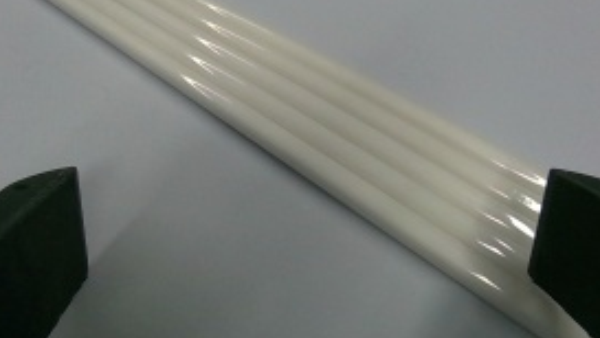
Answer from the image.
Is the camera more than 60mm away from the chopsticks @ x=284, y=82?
Yes
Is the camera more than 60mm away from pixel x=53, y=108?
Yes
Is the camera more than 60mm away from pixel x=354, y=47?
Yes
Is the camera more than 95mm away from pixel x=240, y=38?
Yes
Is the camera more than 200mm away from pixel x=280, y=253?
No
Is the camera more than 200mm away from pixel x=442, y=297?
No
